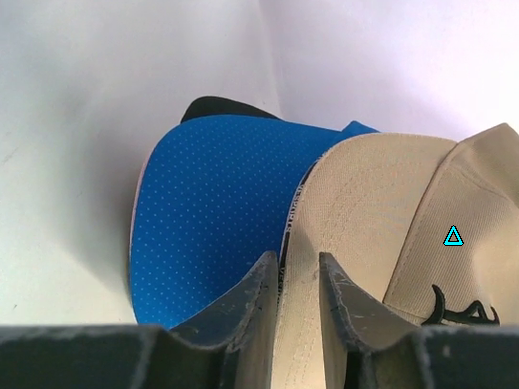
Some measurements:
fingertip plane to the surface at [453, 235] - 0.039m
